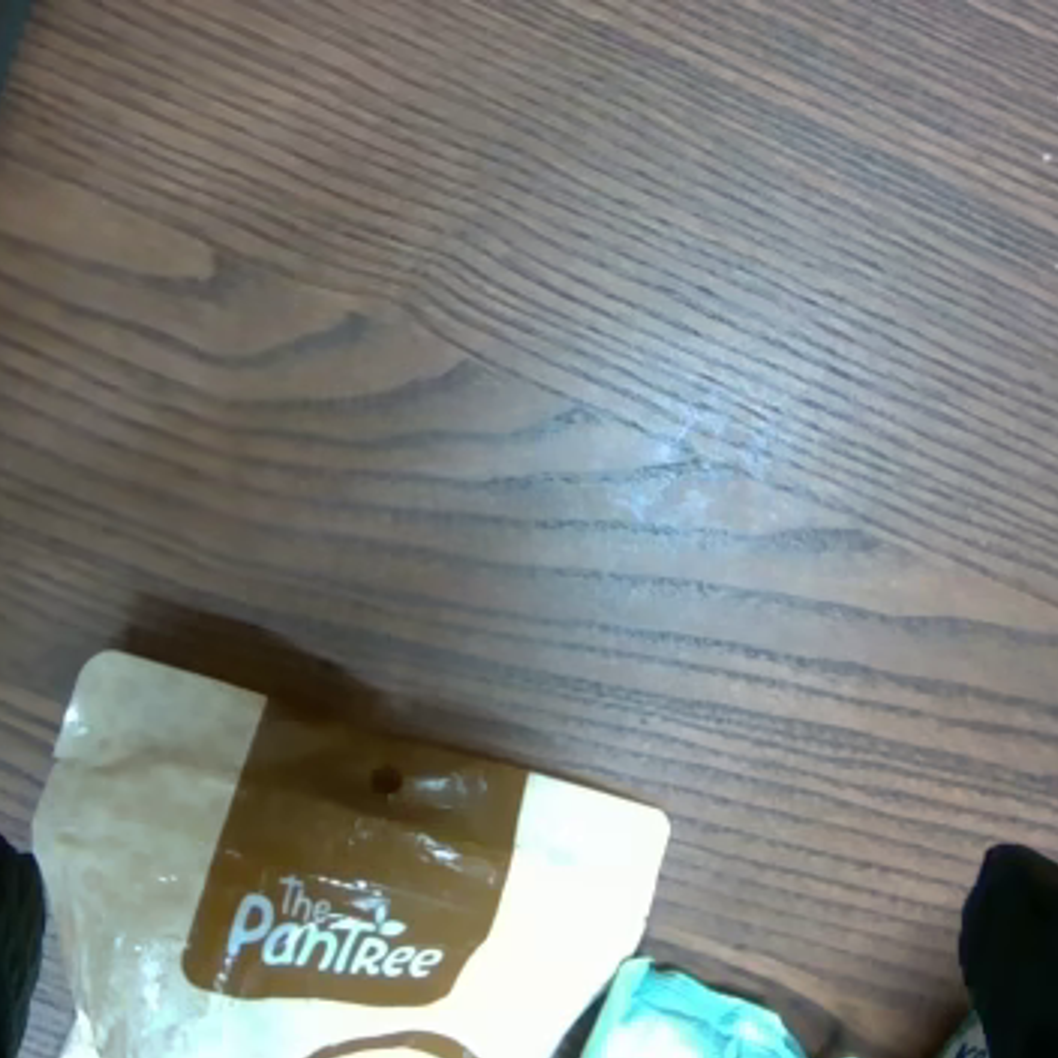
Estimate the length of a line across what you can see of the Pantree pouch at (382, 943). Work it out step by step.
Actual size: about 14.3 cm
Opposite edges: (34, 843), (588, 1003)
Size in pixels = sqrt((588 - 34)^2 + (1003 - 843)^2) = 577 px
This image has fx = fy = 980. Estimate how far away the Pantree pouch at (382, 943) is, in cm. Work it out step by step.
Depth = focal length * actual size / size in pixels = 980 * 14.3 / 577 = 24.3 cm
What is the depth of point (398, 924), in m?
0.23
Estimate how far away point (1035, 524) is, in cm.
26.3
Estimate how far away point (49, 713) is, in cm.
25.1
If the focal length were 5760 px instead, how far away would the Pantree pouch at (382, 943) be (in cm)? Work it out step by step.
Depth = focal length * actual size / size in pixels = 5760 * 14.3 / 577 = 142.8 cm
